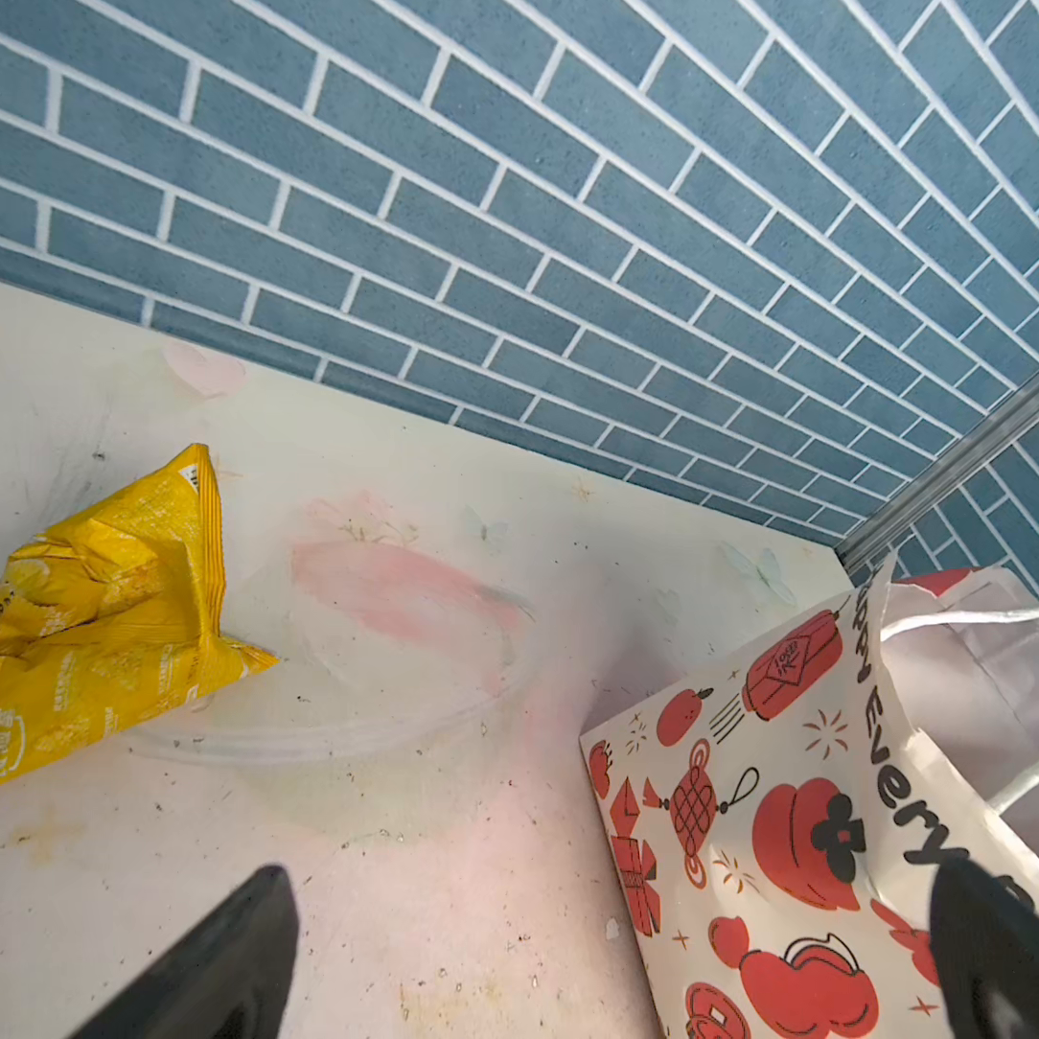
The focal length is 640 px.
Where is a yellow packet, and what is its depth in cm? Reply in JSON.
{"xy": [101, 641], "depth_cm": 28.6}
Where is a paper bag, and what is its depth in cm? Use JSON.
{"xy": [784, 809], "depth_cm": 28.0}
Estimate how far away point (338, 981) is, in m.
0.299
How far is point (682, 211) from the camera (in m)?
0.530
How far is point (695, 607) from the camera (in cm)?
64.5
